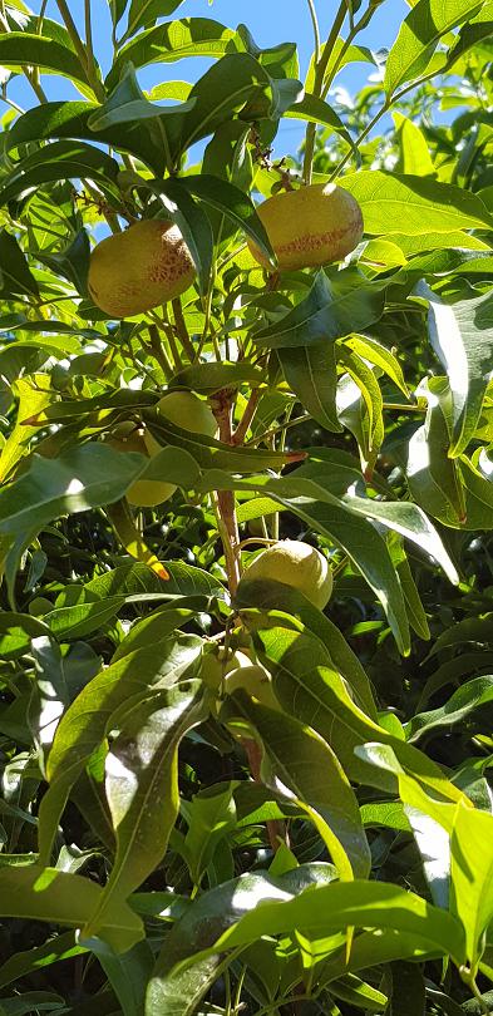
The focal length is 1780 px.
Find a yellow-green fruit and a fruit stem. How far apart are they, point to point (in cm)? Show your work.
Yellow-green fruit: pixel (310, 226), depth ≈ 105.9 cm
Fruit stem: pixel (227, 497), depth ≈ 112.2 cm
Difference in the image plane ≈ 16.9 cm
Depth difference = 112.2 - 105.9 = 6.3 cm
Total distance = √(difference in the image plane² + depth difference²) = √(16.9² + 6.3²) = 18.0 cm
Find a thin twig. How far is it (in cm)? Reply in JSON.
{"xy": [182, 329], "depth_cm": 111.7}
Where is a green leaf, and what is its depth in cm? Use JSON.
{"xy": [144, 788], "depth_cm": 89.4}
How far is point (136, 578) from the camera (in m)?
1.215
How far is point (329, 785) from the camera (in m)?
0.918
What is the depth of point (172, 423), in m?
1.029
